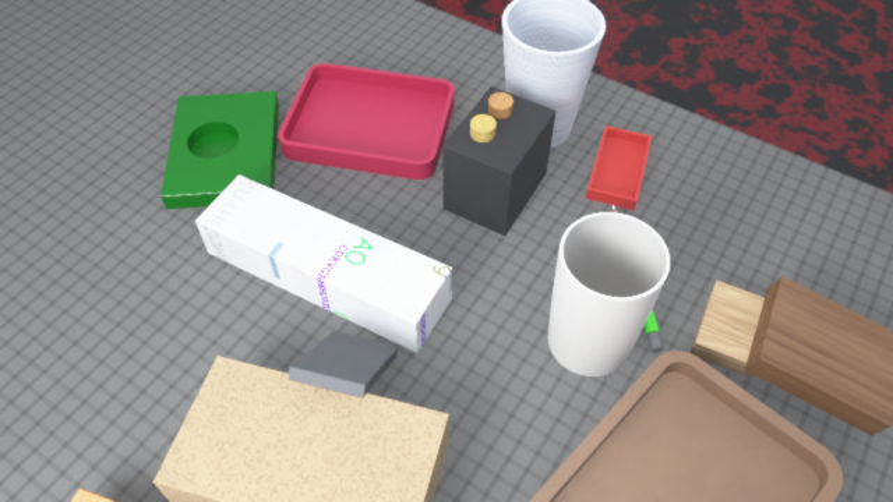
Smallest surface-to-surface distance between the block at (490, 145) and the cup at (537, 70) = 1.2 cm
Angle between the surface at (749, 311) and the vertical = 90°
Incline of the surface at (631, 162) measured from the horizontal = 0°
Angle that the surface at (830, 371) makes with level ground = 11°
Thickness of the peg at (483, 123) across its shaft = 1.7 cm
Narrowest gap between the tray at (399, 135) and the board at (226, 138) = 0.4 cm
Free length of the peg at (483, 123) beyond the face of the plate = 0.9 cm
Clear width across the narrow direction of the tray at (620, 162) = 3.2 cm
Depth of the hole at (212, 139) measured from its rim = 1.2 cm
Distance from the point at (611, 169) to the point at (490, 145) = 12.4 cm
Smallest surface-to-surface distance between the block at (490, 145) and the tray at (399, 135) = 2.4 cm
